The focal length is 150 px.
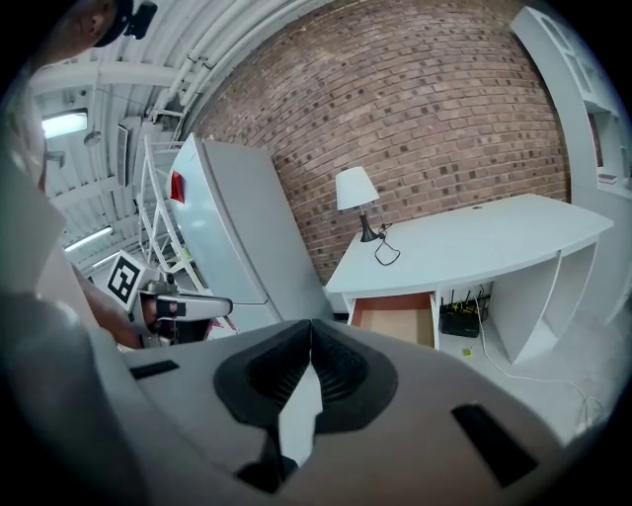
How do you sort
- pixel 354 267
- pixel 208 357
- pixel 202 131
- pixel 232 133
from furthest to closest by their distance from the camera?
1. pixel 202 131
2. pixel 232 133
3. pixel 354 267
4. pixel 208 357

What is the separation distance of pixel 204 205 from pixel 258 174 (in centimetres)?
38.0

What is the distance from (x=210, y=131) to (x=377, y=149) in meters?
1.630

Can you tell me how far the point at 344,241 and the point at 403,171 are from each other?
1.928ft

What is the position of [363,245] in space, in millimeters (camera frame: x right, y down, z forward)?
(245, -15, 721)

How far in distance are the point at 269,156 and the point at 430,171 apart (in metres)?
1.031

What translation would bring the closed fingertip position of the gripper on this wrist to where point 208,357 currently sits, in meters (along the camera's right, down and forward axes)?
(-0.036, -0.009, -0.062)

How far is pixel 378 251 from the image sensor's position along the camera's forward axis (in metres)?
0.597

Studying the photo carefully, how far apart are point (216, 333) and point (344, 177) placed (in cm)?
198.6

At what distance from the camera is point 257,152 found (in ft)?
2.719

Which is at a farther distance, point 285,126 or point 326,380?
point 285,126

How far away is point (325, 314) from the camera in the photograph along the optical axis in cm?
114.3

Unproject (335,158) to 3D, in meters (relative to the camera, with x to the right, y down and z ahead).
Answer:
(0.130, -0.565, 0.849)

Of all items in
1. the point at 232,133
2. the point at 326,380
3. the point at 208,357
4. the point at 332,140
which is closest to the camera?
the point at 208,357

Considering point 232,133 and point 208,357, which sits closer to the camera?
point 208,357

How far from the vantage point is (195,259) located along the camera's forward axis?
2.634ft

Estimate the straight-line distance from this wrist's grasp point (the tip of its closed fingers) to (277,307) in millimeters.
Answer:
705

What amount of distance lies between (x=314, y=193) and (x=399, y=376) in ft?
3.439

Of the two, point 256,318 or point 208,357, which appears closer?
point 208,357

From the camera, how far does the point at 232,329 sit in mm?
964

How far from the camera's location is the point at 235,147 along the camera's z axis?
2.211 feet

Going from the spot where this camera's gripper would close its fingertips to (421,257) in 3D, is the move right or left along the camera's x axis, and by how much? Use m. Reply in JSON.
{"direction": "right", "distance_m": 0.362}

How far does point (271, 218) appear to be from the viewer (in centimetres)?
84.3

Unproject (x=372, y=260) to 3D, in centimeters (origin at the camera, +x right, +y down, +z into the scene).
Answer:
(22.3, 4.5, 54.9)

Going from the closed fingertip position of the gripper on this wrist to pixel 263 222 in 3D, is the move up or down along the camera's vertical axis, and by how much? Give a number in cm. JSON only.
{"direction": "up", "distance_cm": 19.3}

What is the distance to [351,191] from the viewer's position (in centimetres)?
64.7

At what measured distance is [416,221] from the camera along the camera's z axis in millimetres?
741
